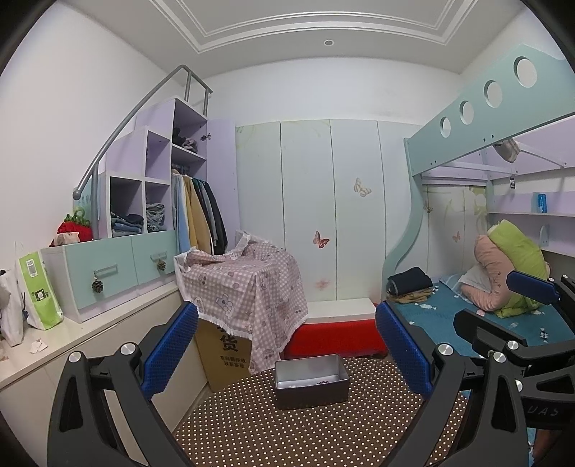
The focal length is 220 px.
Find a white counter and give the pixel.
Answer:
[54, 345]

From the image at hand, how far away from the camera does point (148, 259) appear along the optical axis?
970mm

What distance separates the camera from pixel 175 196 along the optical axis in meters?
1.235

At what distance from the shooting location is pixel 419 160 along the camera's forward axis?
135.4cm

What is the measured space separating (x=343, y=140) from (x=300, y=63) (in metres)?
0.921

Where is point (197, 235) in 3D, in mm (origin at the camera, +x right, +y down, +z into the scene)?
(-569, -33, 1311)

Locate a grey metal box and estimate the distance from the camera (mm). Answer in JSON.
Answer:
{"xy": [311, 392], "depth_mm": 348}

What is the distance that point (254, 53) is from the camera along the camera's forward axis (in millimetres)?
1518

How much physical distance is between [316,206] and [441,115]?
3.725ft

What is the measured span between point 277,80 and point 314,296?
1.944 metres

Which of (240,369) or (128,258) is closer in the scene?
(128,258)

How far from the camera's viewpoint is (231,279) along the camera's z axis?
102.4 centimetres

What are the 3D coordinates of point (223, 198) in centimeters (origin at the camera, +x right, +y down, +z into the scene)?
(-51.6, -33.7, 169.9)

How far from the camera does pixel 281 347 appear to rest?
113.5 cm

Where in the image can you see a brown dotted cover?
(305,435)

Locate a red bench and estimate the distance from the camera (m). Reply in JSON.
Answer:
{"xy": [334, 336], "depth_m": 1.415}

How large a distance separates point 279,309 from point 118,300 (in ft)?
2.743

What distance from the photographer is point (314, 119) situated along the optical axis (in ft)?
5.403

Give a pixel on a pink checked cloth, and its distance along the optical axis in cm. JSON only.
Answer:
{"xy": [248, 287], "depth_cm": 99.6}

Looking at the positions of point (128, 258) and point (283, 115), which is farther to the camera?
point (283, 115)

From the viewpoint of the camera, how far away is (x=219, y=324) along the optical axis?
1.023 meters

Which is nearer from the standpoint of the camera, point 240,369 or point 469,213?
point 240,369
